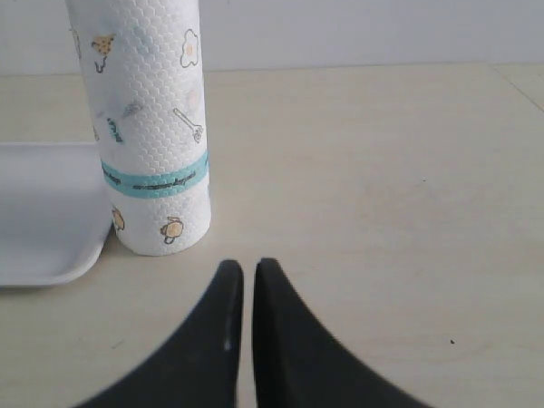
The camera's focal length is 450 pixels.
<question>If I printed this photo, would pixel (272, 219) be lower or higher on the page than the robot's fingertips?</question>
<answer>higher</answer>
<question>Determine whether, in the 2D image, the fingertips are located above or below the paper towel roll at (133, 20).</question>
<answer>below</answer>
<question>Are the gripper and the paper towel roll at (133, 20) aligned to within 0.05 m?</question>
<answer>no</answer>
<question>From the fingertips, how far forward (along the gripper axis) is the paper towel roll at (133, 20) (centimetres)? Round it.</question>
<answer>about 18 cm</answer>
